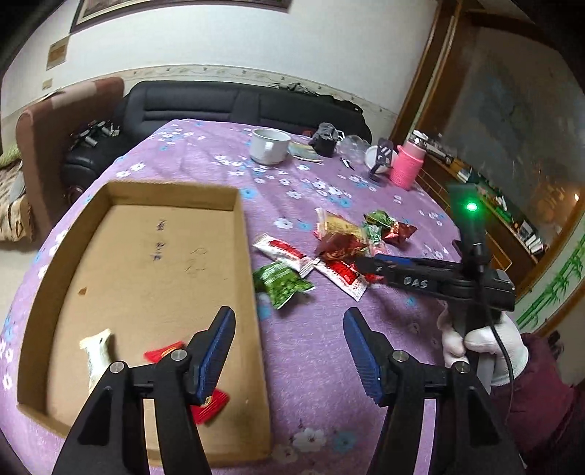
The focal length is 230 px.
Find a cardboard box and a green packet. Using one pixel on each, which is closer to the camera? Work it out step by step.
Cardboard box: at (110, 276), depth ≈ 17.9 cm
Green packet: at (275, 279), depth ≈ 21.0 cm
Compare the depths: 17.9 < 21.0
Closer to the camera: cardboard box
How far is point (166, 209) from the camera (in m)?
0.274
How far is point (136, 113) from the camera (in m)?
1.026
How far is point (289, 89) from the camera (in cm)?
134.3
